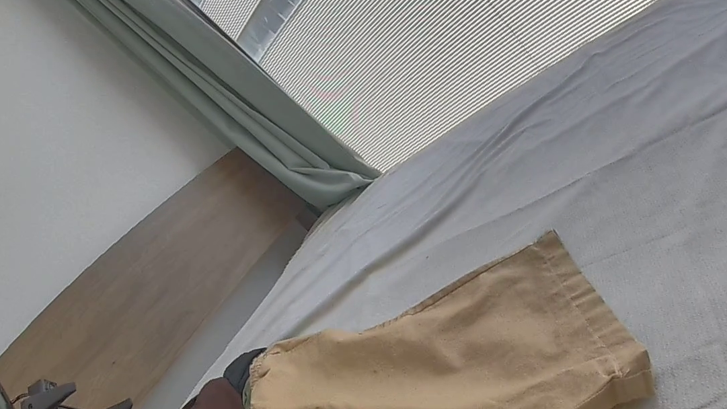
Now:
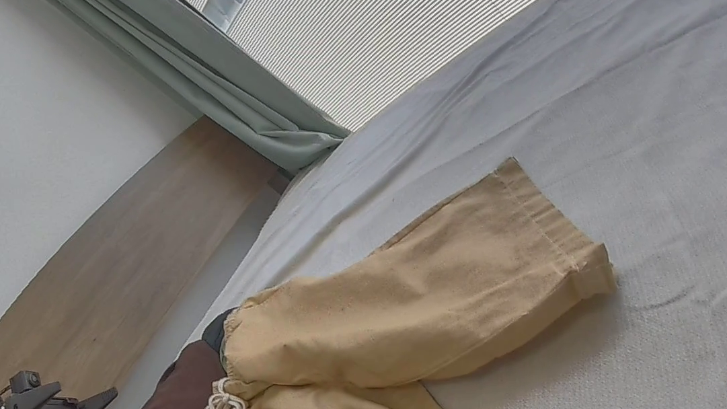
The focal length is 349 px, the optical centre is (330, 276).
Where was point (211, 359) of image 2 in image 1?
[233, 401]
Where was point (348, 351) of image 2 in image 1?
out of view
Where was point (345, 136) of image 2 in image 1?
[375, 177]
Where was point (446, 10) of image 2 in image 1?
[480, 57]
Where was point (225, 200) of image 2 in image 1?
[253, 233]
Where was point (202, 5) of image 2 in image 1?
[237, 34]
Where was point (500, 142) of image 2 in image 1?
[540, 209]
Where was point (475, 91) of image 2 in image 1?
[511, 147]
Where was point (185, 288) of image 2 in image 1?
[207, 318]
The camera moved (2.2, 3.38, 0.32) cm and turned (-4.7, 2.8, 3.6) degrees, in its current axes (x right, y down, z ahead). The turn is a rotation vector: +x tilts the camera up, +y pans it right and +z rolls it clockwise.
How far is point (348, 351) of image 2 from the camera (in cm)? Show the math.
In image 1: out of view, so can't triangulate
Estimated depth ≈ 26.4 cm
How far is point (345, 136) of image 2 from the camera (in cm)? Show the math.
In image 1: (375, 177)
Lens distortion: small
With the camera's turn undone = (375, 177) rotated by (4.7, -2.8, -3.6) degrees = (351, 144)
Shift in y = 144 − 136 = 8 px, too small to triangulate
Estimated depth ≈ 125.0 cm
